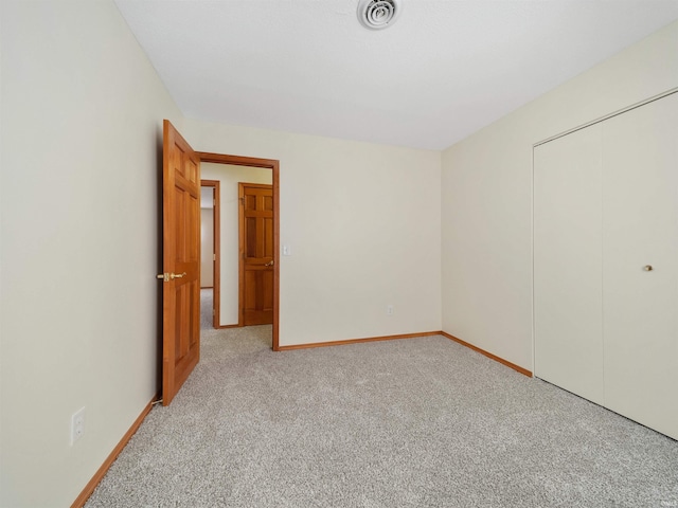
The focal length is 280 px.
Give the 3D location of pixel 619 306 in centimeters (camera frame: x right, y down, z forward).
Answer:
(187, 35, 190)

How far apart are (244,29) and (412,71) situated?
3.77 feet

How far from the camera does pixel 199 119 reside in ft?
9.37

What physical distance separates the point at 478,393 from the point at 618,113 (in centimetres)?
218

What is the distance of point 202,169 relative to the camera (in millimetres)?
4082

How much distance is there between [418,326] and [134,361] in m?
3.00

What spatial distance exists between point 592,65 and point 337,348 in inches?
127

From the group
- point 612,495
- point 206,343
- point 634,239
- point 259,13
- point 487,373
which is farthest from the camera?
point 206,343

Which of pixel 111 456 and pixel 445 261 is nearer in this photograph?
pixel 111 456

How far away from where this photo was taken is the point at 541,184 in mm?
2414

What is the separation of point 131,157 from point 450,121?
2.73m

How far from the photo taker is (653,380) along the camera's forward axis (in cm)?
171

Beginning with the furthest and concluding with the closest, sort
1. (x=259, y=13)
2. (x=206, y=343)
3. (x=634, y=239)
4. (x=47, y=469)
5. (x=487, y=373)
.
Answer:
1. (x=206, y=343)
2. (x=487, y=373)
3. (x=634, y=239)
4. (x=259, y=13)
5. (x=47, y=469)

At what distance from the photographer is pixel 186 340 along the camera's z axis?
2385 mm

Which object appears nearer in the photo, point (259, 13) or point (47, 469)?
point (47, 469)

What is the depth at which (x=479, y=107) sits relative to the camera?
257 cm

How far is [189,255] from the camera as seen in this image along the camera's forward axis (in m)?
2.44

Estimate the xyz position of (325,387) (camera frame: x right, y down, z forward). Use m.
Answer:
(-0.11, 1.07, 2.27)

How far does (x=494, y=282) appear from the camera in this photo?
2904 mm

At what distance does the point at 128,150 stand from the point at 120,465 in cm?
169

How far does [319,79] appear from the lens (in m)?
2.16

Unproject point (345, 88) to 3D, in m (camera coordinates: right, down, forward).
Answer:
(0.06, -1.33, 2.27)
